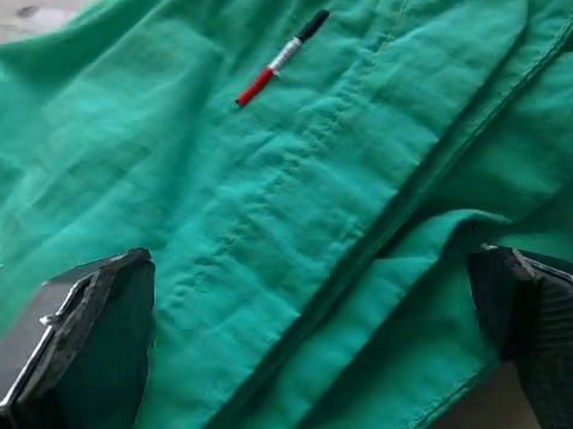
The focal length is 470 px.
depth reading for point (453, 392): 0.089 metres
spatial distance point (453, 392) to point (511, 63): 0.073 metres
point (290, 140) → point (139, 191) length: 0.041 metres
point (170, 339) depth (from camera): 0.097 metres
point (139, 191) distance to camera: 0.120 metres
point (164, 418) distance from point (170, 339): 0.016 metres
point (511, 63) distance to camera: 0.106 metres
